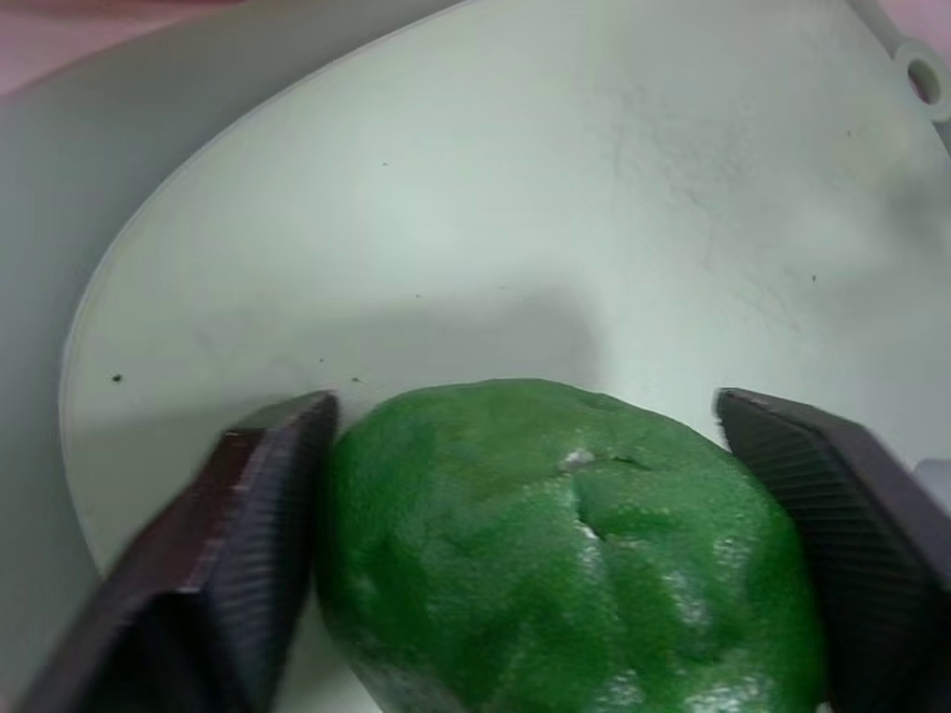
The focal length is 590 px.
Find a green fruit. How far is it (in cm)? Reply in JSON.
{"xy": [540, 548], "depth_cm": 6.0}
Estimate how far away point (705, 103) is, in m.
0.177
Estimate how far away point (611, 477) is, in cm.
6.5
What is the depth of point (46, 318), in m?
0.097
